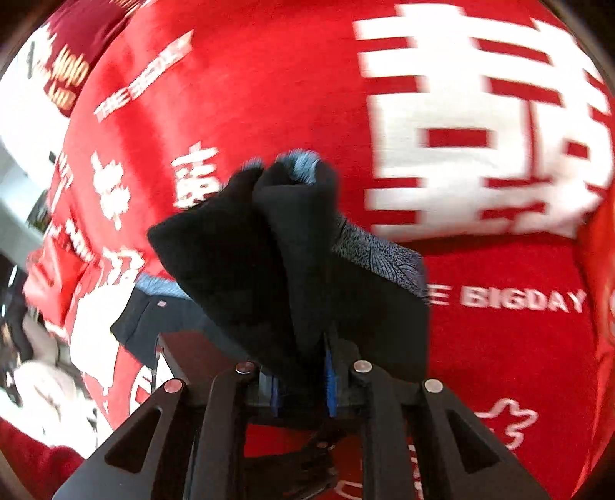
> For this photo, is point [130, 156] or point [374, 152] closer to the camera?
Point [374, 152]
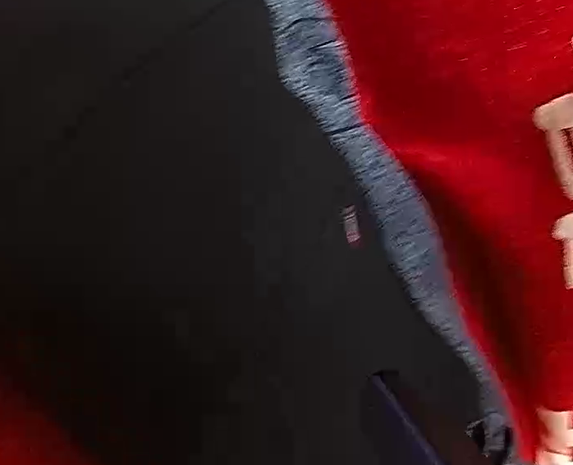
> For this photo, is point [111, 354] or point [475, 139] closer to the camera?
Point [111, 354]
